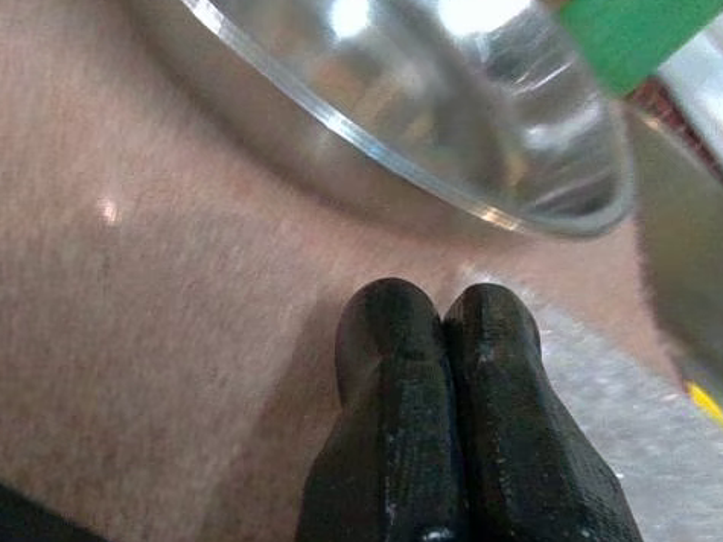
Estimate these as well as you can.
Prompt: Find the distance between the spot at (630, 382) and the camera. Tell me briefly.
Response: The z-distance from the camera to the spot at (630, 382) is 14.0 centimeters.

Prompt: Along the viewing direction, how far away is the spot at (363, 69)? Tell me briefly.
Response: Measured from the camera, the spot at (363, 69) is 18.1 centimeters away.

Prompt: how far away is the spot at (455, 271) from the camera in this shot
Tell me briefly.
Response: The distance between the lens and the spot at (455, 271) is 14.4 centimeters.

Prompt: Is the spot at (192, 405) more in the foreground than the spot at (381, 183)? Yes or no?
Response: yes

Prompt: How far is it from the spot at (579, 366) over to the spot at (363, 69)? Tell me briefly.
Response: The spot at (363, 69) lies at a distance from the spot at (579, 366) of about 10.5 centimeters.

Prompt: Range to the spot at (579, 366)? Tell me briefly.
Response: The distance from the camera to the spot at (579, 366) is 13.6 centimeters.

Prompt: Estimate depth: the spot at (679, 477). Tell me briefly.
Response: The depth of the spot at (679, 477) is 12.2 centimeters.

